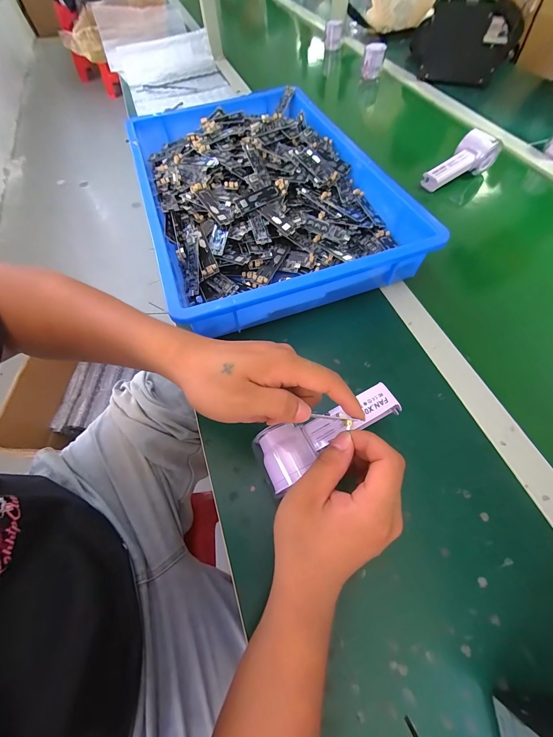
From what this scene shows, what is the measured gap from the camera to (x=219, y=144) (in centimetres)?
51.1

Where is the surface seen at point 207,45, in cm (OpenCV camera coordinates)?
(-21.1, -98.2, 86.3)

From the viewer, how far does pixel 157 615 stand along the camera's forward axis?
359mm

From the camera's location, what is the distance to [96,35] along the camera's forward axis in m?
0.951

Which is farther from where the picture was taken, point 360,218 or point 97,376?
point 97,376

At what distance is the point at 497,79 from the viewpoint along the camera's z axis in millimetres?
855

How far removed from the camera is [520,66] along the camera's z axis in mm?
850

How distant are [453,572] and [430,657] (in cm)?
6.7

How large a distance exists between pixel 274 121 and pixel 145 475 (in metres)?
0.688

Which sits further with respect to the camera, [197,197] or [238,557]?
[197,197]

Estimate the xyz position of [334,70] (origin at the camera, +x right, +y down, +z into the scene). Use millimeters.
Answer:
(225, -1150, 1098)

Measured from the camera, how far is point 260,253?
426mm

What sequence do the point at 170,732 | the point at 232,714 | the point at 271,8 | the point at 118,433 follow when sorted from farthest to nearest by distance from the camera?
1. the point at 271,8
2. the point at 118,433
3. the point at 170,732
4. the point at 232,714

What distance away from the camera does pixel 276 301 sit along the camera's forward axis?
0.350 metres

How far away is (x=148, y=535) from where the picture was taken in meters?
0.394

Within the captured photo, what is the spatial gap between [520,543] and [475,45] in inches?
43.01

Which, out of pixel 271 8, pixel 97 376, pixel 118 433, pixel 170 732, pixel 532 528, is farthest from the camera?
pixel 271 8

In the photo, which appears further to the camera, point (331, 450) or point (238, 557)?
point (238, 557)

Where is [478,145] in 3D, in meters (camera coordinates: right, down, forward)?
(0.388, -0.428, 0.545)

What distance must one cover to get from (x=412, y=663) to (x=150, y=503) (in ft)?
1.135

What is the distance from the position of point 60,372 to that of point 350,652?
111.0 centimetres

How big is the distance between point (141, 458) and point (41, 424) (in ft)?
2.358

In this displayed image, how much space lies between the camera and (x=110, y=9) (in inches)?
34.13
